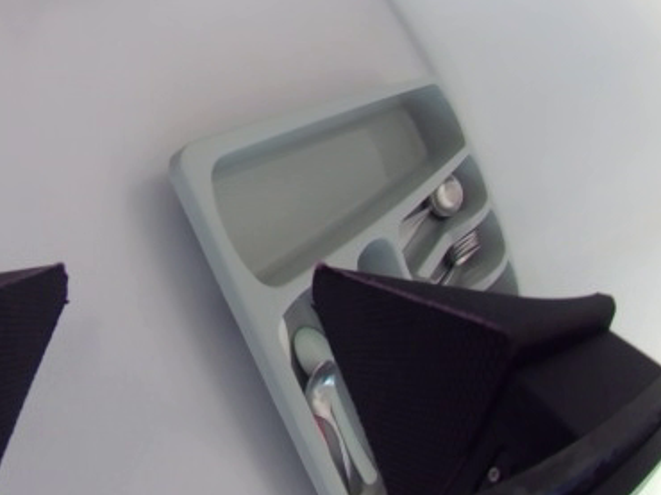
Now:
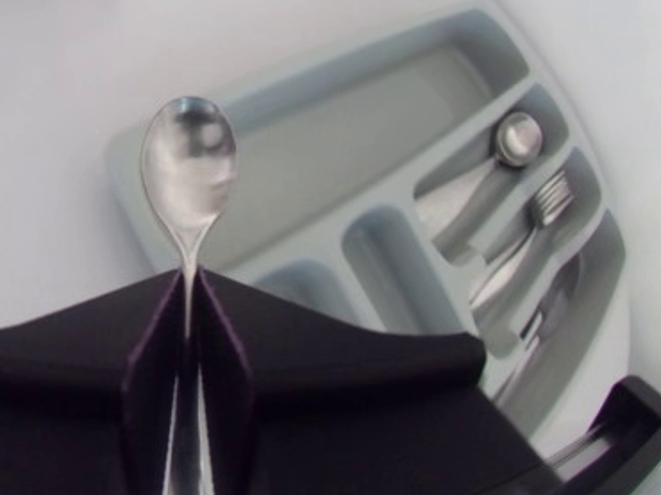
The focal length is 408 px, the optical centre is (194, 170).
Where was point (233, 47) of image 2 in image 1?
[256, 72]
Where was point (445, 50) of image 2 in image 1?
[397, 111]
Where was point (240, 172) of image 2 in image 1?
[265, 190]
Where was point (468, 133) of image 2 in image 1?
[430, 188]
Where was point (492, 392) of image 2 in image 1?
hidden
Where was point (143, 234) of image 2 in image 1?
[221, 242]
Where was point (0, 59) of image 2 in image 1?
[41, 19]
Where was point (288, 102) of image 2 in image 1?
[306, 136]
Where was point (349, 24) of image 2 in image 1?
[335, 72]
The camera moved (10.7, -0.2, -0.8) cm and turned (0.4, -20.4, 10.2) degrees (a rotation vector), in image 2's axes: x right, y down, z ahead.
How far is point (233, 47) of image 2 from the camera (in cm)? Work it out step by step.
Same point in image 1: (256, 72)
Lens distortion: small
Corrected for the turn = (256, 72) rotated by (-0.4, 20.4, -10.2) degrees = (398, 39)
Shift in x = 398 − 233 = 165 px
Pixels from centre = 398 − 194 = 204 px
Depth = (focal length × move right − pixels from centre × move ahead) / shift = (408 × 10.7 − 204 × (-0.8)) / 165 = (4365.6 − (-163.2)) / 165 = 4528.8 / 165 = 27.4 cm
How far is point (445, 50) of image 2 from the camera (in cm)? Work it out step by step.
Same point in image 1: (397, 111)
Lens distortion: too large to triangulate
Depth by eye ≈ 31.5 cm
